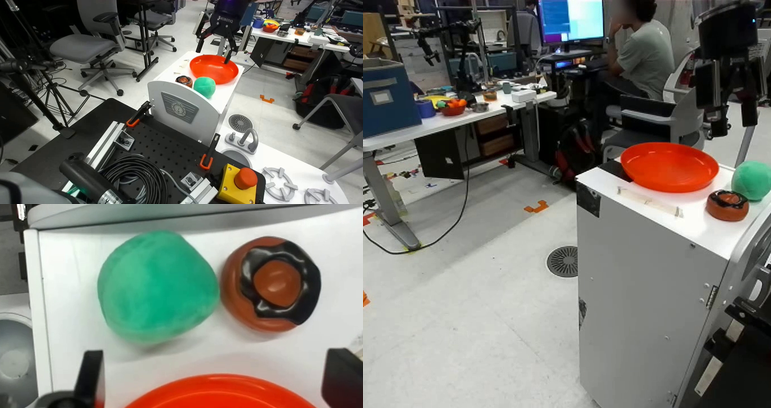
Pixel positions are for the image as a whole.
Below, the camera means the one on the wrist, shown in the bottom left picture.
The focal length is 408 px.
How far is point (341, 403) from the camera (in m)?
0.149
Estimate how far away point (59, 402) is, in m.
0.114
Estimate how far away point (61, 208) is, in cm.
24.2
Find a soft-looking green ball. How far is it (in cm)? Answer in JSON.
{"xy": [157, 287], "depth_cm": 20.7}
